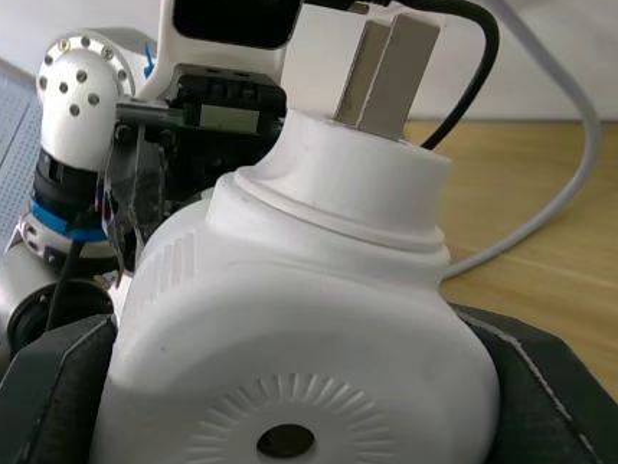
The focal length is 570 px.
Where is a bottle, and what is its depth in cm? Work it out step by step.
Pixel: (296, 421)
Edge pixels: (121, 321), (495, 415)
Apparent span = √((495 − 121)² + (415 − 321)²) = 386 px
Real span ≈ 5.4 cm
Depth = focal length × real span / apparent span = 570 × 5.4 / 386 = 8.0 cm
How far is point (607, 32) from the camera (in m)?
0.28
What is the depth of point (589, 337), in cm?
33.2
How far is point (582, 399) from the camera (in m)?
0.07
